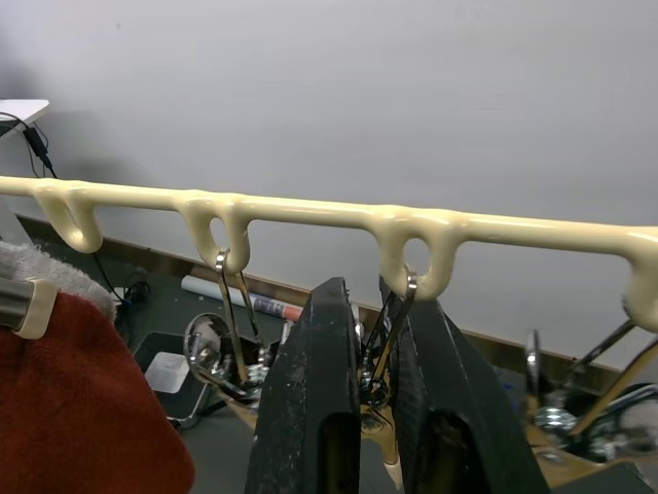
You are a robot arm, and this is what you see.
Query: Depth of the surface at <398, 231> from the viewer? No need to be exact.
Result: ~7 cm
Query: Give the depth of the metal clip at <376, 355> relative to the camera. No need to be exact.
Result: ~9 cm
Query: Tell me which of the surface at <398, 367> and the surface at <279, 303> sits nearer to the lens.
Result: the surface at <398, 367>
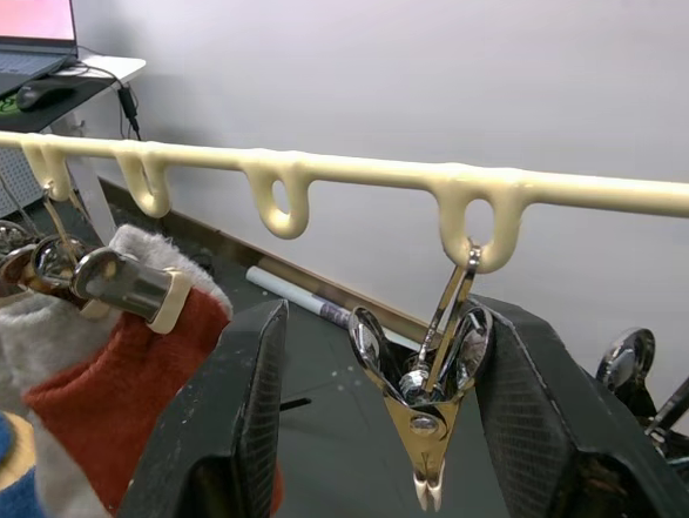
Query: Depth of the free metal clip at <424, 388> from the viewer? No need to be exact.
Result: ~9 cm
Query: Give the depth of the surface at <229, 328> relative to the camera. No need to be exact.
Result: ~8 cm
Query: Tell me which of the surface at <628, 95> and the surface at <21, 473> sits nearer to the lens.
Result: the surface at <21, 473>
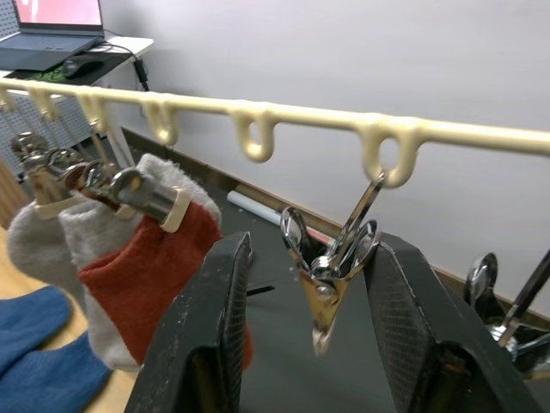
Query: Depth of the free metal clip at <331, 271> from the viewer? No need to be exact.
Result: ~9 cm
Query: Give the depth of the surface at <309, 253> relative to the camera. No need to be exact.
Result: ~10 cm
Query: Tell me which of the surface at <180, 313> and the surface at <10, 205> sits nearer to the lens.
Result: the surface at <180, 313>
